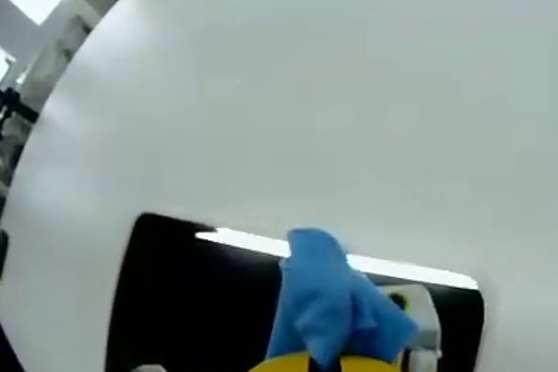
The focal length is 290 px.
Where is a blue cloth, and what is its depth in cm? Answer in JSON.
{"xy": [332, 314], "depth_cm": 10.3}
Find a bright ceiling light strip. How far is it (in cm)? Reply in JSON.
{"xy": [236, 238], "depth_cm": 16.1}
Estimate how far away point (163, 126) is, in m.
0.22
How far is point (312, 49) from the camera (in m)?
0.19
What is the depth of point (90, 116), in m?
0.28
